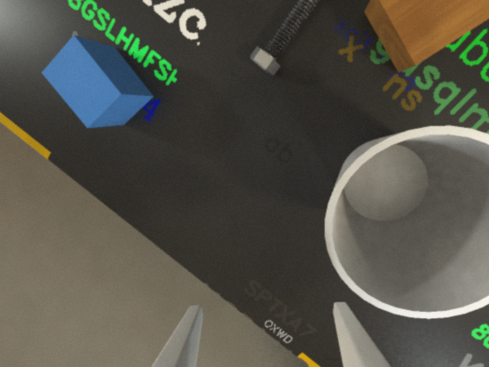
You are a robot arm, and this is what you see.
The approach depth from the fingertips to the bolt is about 9.4 cm.
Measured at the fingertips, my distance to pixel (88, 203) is 39.5 cm.
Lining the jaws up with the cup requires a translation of 9.5 cm to the right and 1.4 cm up.
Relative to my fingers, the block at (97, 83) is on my left.
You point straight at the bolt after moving 1.7 cm to the right and 11.6 cm up.
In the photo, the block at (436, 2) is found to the right of the gripper.
